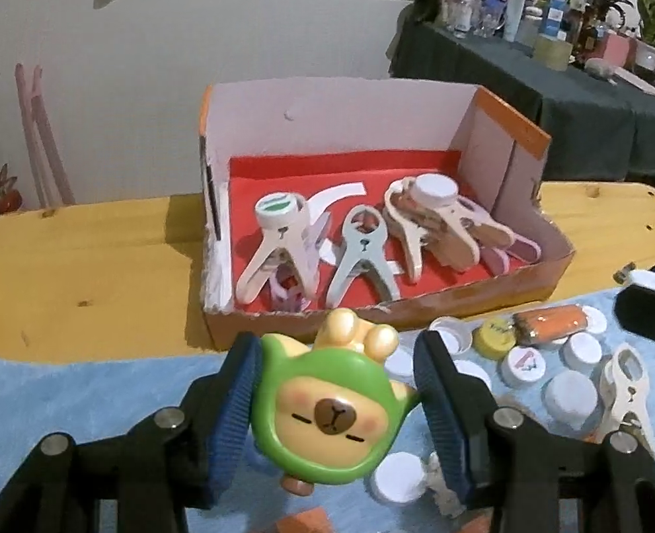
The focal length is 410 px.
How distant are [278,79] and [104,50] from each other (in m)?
0.957

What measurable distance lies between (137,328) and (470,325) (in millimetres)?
247

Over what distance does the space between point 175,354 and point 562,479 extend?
25.6 centimetres

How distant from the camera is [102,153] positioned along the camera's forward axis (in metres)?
1.141

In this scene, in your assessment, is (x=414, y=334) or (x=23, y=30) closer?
(x=414, y=334)

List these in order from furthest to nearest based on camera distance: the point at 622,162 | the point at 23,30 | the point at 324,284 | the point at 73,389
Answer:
the point at 23,30 > the point at 622,162 > the point at 324,284 > the point at 73,389

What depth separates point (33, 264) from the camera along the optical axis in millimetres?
317

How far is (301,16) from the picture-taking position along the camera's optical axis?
1.009m

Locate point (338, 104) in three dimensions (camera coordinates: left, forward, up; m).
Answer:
(-0.011, 0.372, 0.157)

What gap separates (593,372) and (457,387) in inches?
9.55

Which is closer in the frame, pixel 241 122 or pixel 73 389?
pixel 73 389

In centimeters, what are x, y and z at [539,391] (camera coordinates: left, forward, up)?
(-14.8, 24.8, -9.0)

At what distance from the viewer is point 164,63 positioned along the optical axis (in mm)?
1010

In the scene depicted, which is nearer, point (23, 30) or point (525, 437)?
point (525, 437)

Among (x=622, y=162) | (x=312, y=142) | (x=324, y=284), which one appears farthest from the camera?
(x=622, y=162)

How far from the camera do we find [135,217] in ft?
1.220

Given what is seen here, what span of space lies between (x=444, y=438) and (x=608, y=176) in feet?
2.933

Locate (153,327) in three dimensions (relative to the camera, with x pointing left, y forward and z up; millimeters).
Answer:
(130, 282, -47)

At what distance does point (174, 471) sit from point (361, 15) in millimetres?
1253

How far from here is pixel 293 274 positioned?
27.9 cm

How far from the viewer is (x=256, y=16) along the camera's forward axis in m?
0.982

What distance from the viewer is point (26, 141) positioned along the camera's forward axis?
1.027 m

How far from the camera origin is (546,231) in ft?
1.024
